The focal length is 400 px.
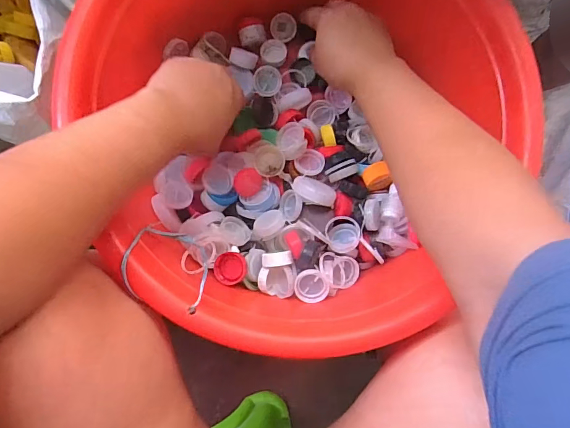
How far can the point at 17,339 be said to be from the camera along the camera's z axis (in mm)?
221

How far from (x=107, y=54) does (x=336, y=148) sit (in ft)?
0.78

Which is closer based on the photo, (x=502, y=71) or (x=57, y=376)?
(x=57, y=376)

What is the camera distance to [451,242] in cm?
25.7

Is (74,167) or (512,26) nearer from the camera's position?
(74,167)

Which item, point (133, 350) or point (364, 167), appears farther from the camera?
point (364, 167)

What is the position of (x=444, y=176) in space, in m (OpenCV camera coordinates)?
(0.103, -0.024, 0.261)

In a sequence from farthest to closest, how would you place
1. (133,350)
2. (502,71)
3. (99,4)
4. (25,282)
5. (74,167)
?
(502,71) → (99,4) → (133,350) → (74,167) → (25,282)

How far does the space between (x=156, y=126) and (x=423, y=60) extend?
0.31m

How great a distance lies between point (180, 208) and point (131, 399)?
0.611ft

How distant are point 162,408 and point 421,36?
429 mm

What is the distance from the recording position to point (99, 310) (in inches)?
10.66

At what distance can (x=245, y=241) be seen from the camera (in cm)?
40.2

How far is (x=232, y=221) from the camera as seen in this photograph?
407 millimetres

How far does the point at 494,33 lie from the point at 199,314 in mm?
359

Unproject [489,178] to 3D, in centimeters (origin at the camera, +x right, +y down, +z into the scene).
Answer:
(12.7, -2.2, 24.9)

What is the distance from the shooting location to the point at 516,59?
35.7 centimetres

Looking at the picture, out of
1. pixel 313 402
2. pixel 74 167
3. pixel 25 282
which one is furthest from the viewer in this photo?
pixel 313 402

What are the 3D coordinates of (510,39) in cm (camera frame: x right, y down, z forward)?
(20.2, -15.6, 36.0)

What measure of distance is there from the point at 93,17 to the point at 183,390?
12.24 inches

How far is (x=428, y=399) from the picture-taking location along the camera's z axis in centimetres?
29.7

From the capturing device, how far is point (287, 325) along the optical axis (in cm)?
33.8

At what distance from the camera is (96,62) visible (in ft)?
1.10
